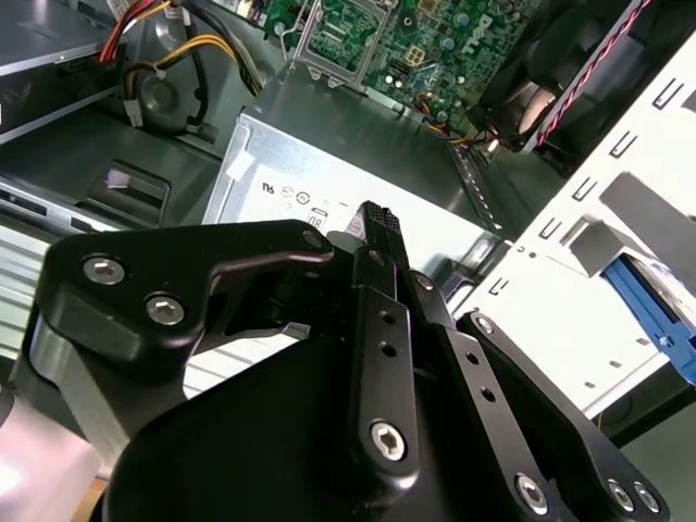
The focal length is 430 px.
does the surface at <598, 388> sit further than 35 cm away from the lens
yes
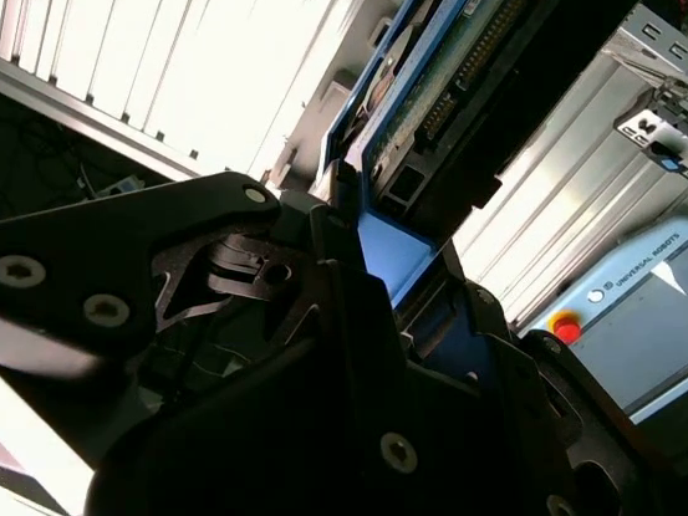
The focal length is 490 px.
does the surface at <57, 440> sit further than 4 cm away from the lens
yes
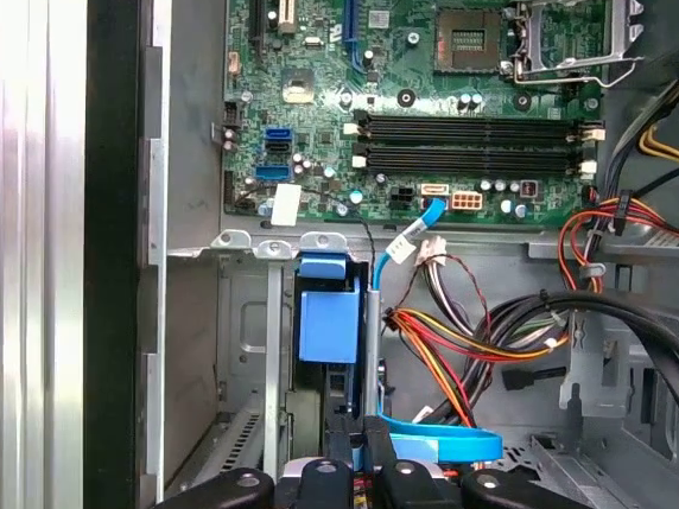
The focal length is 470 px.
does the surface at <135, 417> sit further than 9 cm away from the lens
yes
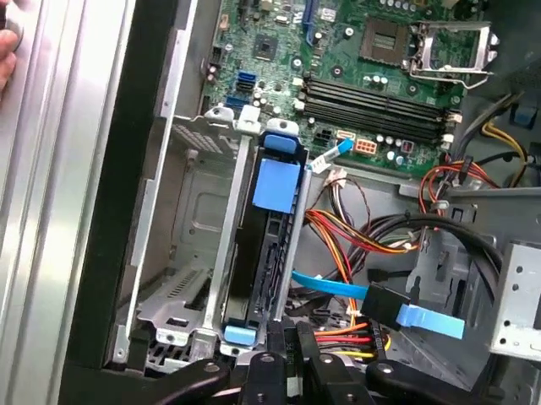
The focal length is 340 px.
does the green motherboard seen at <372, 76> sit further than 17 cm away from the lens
yes
